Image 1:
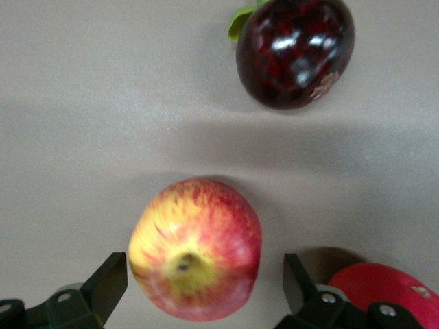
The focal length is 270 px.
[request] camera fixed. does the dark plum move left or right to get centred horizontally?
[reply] left
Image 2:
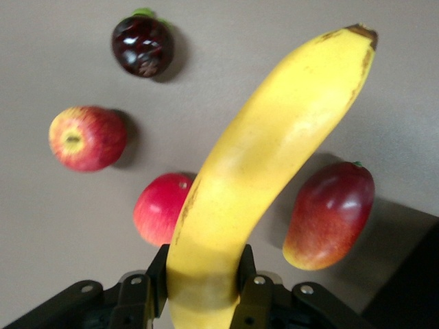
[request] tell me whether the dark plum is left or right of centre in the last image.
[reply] left
